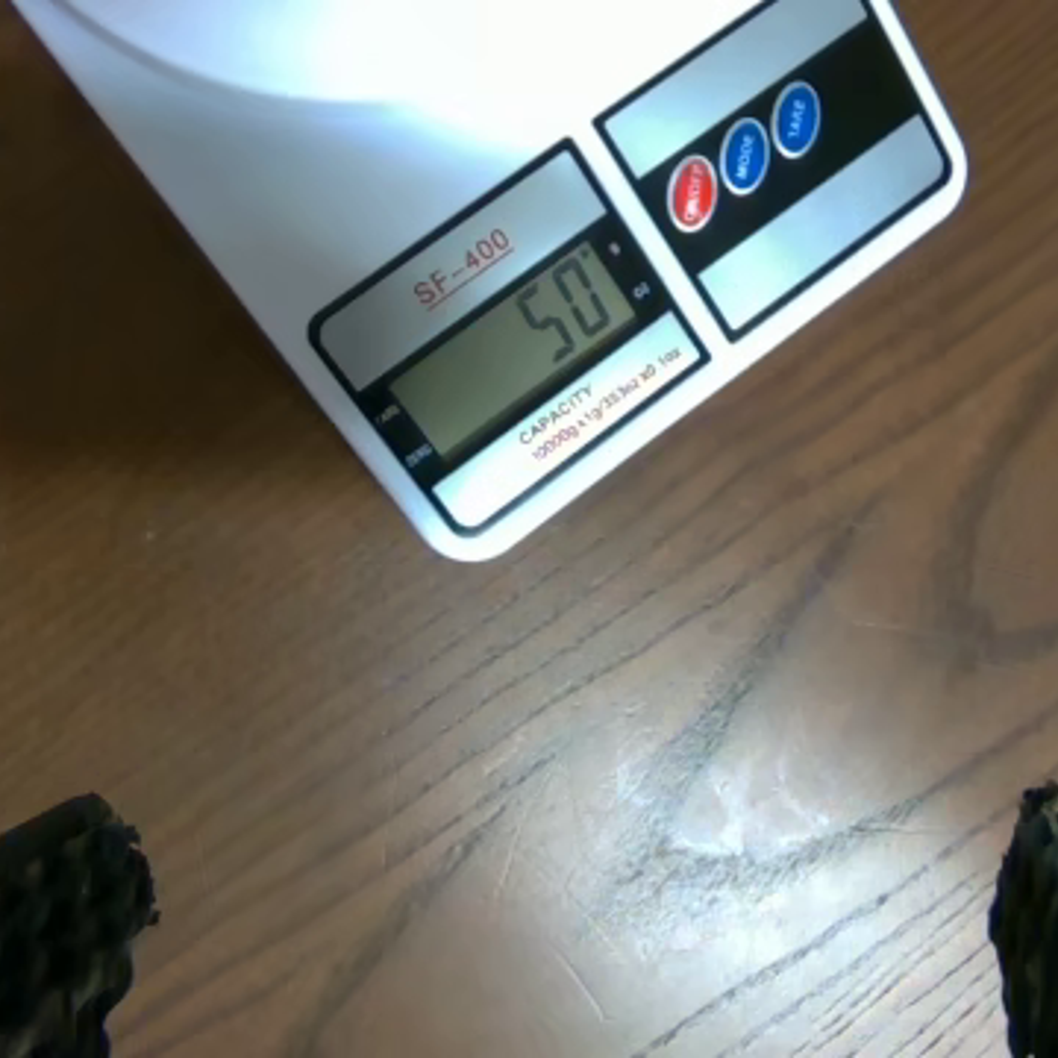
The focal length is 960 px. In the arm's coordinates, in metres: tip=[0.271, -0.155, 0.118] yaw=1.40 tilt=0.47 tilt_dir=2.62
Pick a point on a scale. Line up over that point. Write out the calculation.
Scale: pixel (527, 201)
Spot straight below the gripper: (479, 669)
Offset right in the picture ≈ 0.007 m
Offset up in the picture ≈ 0.101 m
Picture right, in the arm's axes = (cos(yaw), sin(yaw)) = (cos(1.40), sin(1.40)) = (0.170, 0.985)
Picture up, in the arm's axes = (-sin(yaw), cos(yaw)) = (-0.985, 0.170)
Move = offset right × picture right + offset up × picture up = 0.007 × (0.170, 0.985) + 0.101 × (-0.985, 0.170) = (-0.098, 0.024) m
New position = tip + move = (0.271, -0.155) + (-0.098, 0.024) = (0.173, -0.131) m
Length of the move = √((-0.098)² + 0.024²) = 0.101 m
Lined up already (within 0.02 m)? 0.101 ≥ 0.02, so no
